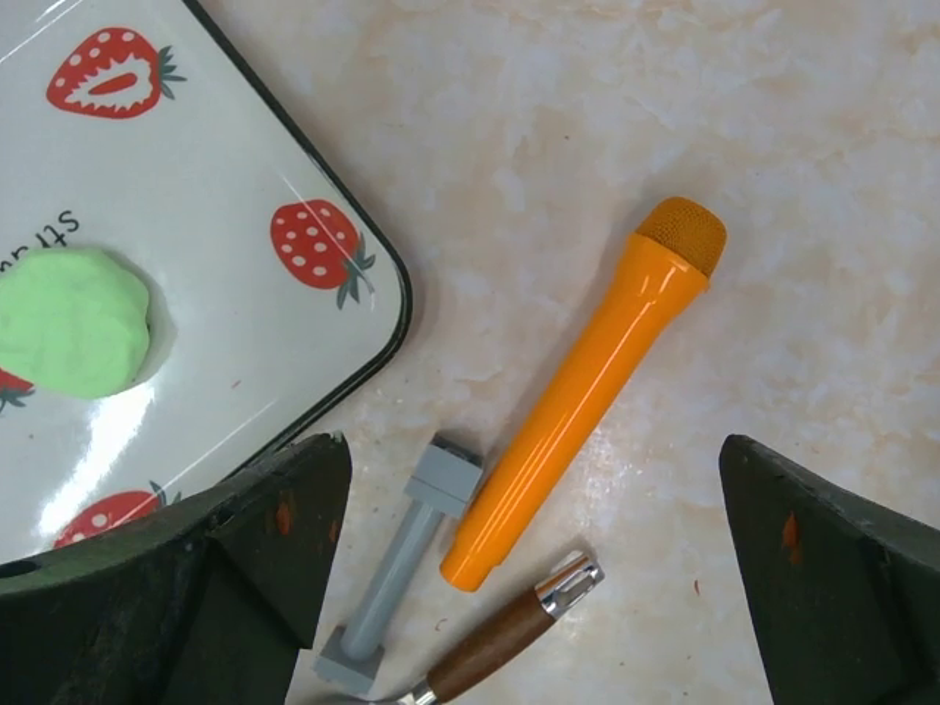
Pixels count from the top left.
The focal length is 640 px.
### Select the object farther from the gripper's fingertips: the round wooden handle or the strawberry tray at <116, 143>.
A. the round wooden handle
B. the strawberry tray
B

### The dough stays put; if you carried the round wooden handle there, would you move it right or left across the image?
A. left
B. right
A

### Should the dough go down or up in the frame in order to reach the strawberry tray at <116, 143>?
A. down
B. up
B

